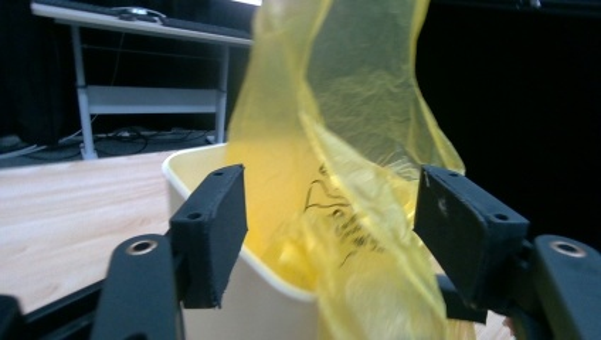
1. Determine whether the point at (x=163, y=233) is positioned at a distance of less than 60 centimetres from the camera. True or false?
true
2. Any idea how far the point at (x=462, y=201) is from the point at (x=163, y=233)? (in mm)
The straight-line distance between the point at (x=462, y=201) and the point at (x=163, y=233) is 337 millimetres.
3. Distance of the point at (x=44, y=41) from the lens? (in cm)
The camera sees the point at (x=44, y=41) at a depth of 145.2 centimetres.
